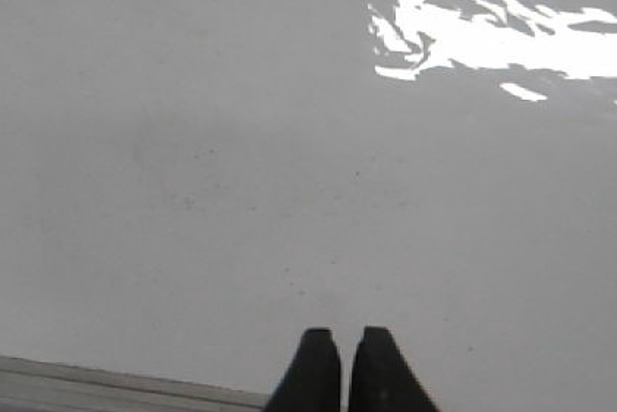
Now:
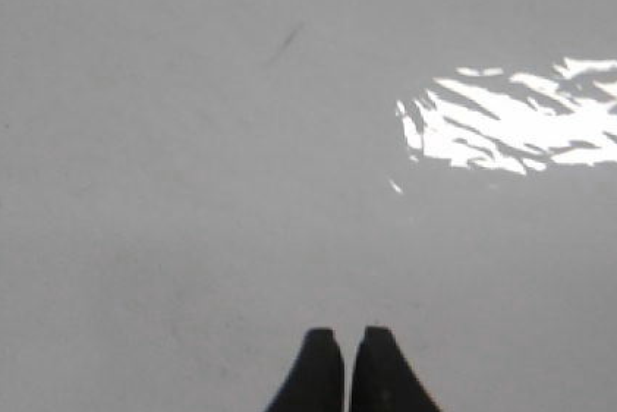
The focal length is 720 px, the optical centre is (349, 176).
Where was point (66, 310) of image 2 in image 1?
[21, 114]
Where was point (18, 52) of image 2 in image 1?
out of view
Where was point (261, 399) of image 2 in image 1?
[229, 233]
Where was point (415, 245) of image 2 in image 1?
[411, 91]
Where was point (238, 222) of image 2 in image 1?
[220, 42]
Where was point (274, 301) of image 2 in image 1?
[253, 133]
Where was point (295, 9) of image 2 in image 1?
out of view
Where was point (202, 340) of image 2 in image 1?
[171, 165]
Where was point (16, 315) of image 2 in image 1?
out of view
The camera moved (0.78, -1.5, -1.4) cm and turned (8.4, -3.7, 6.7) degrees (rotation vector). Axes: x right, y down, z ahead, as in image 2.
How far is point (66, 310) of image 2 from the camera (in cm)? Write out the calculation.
Match in image 1: (21, 114)
Lens distortion: small
With the camera's turn undone = (21, 114) rotated by (-8.4, 3.7, -6.7) degrees = (76, 255)
Shift in y = 255 - 310 = -55 px
Pixels from centre = 255 - 176 = 79 px
Depth = (focal length * move down - pixels from centre * move ahead) / shift = (720 * (-1.5) - 79 * (-1.4)) / (-55) = (-1080 - (-110.6)) / (-55) = -969.4 / (-55) = 17.6 cm
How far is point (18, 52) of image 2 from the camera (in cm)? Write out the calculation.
Match in image 1: out of view, so can't triangulate
Depth ≈ 20.7 cm
